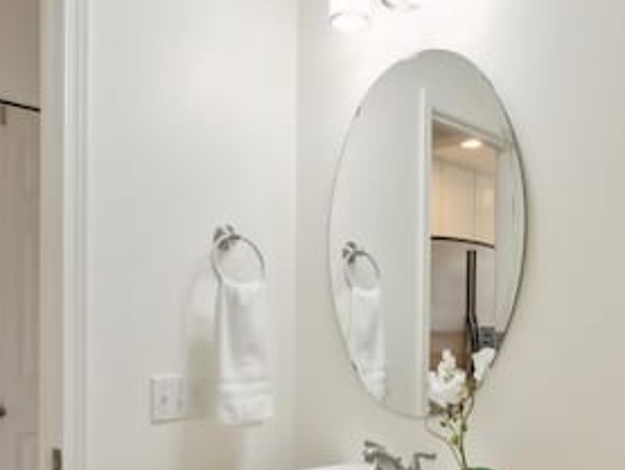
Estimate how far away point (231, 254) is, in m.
1.75
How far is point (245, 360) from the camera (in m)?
1.66
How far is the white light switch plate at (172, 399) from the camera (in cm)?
165.3
